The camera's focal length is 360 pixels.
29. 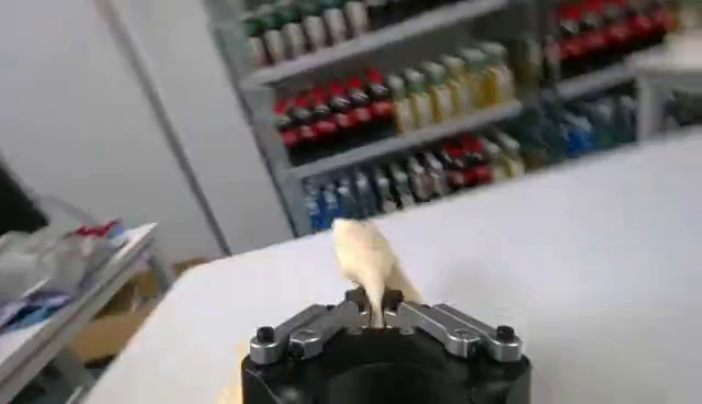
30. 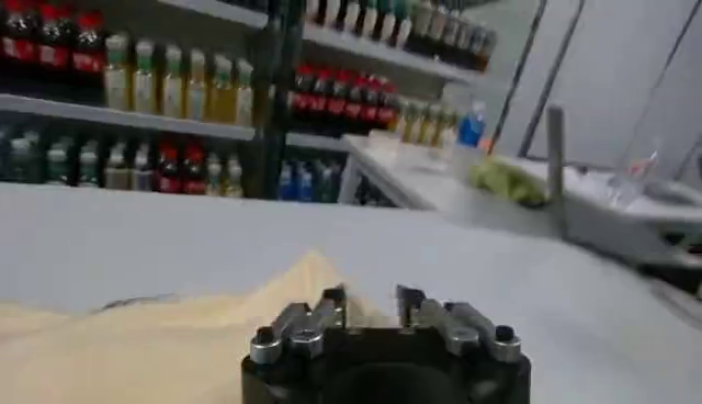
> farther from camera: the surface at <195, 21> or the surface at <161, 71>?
The surface at <195, 21> is deeper.
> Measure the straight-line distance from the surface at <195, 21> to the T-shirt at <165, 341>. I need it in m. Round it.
It's about 1.3m.
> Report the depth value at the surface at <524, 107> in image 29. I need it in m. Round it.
Its depth is about 1.3m.
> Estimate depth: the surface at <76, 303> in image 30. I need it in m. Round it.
It's roughly 0.3m from the lens.
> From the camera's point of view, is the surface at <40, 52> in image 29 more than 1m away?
Yes.
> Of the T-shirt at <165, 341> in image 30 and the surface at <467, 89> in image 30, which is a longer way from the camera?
Farther: the surface at <467, 89> in image 30
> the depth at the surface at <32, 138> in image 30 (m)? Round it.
Looks like 1.0m.
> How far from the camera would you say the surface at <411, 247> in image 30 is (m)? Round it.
Depth: 0.5m.
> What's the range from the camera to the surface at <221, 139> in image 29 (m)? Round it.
Close to 1.9m.
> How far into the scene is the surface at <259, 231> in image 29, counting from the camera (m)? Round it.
Looks like 2.2m.
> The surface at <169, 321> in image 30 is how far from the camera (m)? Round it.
About 0.3m from the camera.
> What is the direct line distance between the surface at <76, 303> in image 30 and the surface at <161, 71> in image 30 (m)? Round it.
They're about 1.0m apart.
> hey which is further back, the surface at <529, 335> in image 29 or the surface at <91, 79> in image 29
The surface at <91, 79> in image 29, it's more distant.
